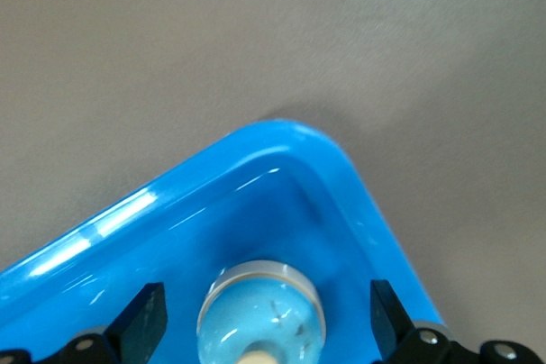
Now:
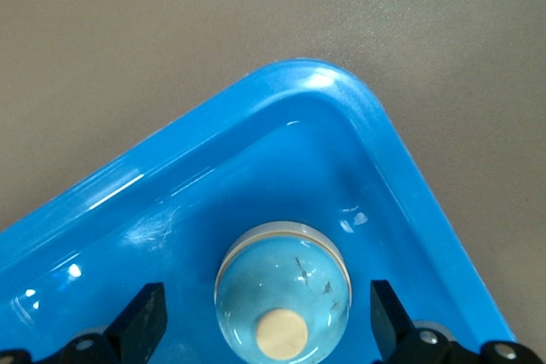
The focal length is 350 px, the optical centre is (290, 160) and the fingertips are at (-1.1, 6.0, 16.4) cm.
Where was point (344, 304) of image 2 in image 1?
[316, 343]
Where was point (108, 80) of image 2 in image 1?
[101, 126]
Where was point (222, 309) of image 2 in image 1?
[204, 343]
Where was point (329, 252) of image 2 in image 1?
[303, 292]
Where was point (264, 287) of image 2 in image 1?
[242, 328]
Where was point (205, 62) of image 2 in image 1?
[192, 112]
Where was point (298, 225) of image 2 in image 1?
[275, 265]
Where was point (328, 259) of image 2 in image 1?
[301, 299]
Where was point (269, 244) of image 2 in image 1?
[249, 285]
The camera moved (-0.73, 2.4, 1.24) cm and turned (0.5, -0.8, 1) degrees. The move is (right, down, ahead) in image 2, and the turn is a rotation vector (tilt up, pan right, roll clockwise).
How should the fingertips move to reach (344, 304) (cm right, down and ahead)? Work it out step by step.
Same point in image 1: (316, 343)
Lens distortion: small
Corrected for the turn = (316, 343) rotated by (-0.5, 0.8, -1) degrees = (324, 347)
Parallax in y = 347 - 304 = 43 px
Pixels from centre = 347 - 160 = 187 px
Depth = (focal length * move down - pixels from centre * move ahead) / parallax = (350 * 2.4 - 187 * 1.24) / 43 = (840 - 231.88) / 43 = 608.12 / 43 = 14.1 cm
Right of the camera = (x - centre x) * depth / focal length = (344 - 290) * 14.1 / 350 = 2.2 cm
Down from the camera = (y - centre y) * depth / focal length = (304 - 160) * 14.1 / 350 = 5.8 cm
Offset = (right, down, depth) - fingertips = (2.2, 5.8, 14.1) - (-1.1, 6.0, 16.4) = (3.3, -0.2, -2.3) cm
Is that point where the fingertips would close? maybe
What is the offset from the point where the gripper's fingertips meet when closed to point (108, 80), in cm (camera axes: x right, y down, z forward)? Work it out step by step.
Same point in image 1: (101, 126)
Lens distortion: small
Corrected for the turn = (101, 126) rotated by (-0.5, 0.8, -1) degrees = (107, 133)
Parallax in y = 133 - 80 = 53 px
Pixels from centre = 133 - 160 = -27 px
Depth = (focal length * move down - pixels from centre * move ahead) / parallax = (350 * 2.4 - (-27) * 1.24) / 53 = (840 - (-33.48)) / 53 = 873.48 / 53 = 16.5 cm
Right of the camera = (x - centre x) * depth / focal length = (108 - 290) * 16.5 / 350 = -8.6 cm
Down from the camera = (y - centre y) * depth / focal length = (80 - 160) * 16.5 / 350 = -3.8 cm
Offset = (right, down, depth) - fingertips = (-8.6, -3.8, 16.5) - (-1.1, 6.0, 16.4) = (-7.5, -9.8, 0.1) cm
Is that point where the fingertips would close? no
